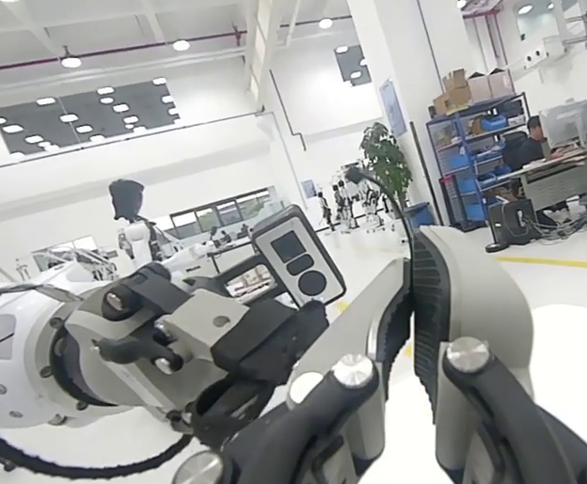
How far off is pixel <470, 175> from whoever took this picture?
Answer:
417.9 centimeters
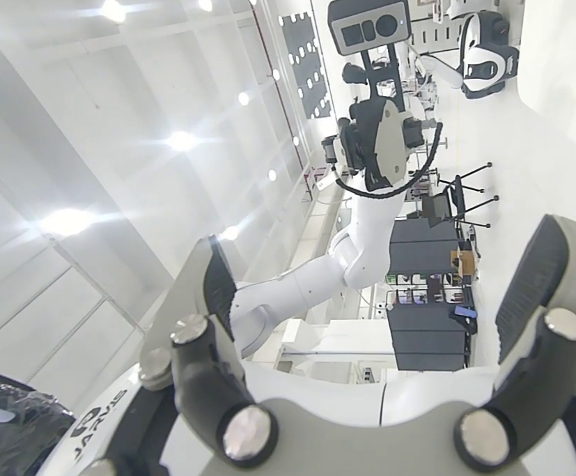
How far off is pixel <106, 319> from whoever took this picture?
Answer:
508.0 centimeters
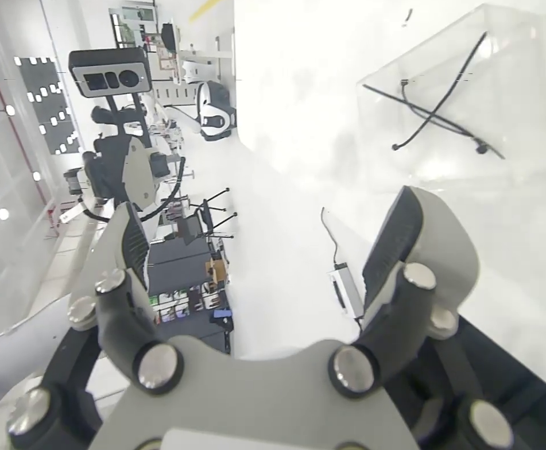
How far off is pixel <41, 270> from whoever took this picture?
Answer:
558.1 centimeters
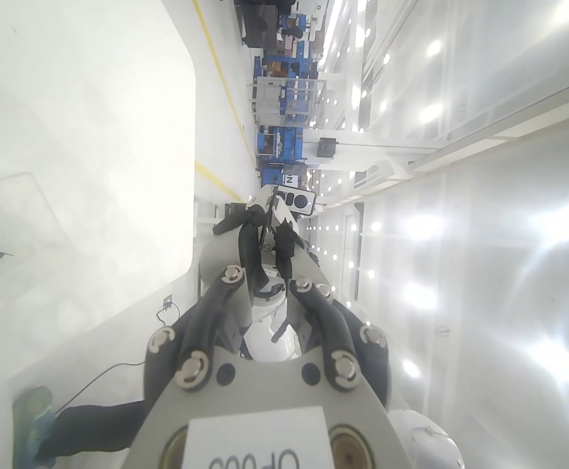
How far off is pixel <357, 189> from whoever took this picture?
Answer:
585.0 centimeters
